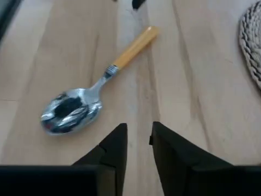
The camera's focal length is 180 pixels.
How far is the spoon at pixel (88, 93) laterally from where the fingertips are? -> left: 1.6 inches
